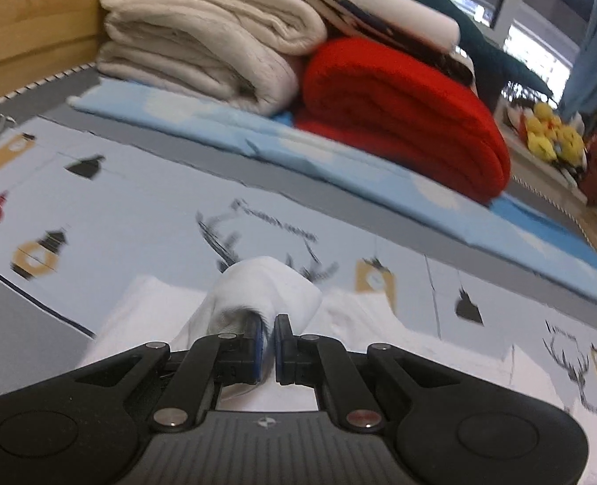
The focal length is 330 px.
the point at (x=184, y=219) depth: 15.6in
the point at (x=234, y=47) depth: 23.4in
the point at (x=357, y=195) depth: 23.1in
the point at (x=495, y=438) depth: 1.9in
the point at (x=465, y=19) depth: 25.8in
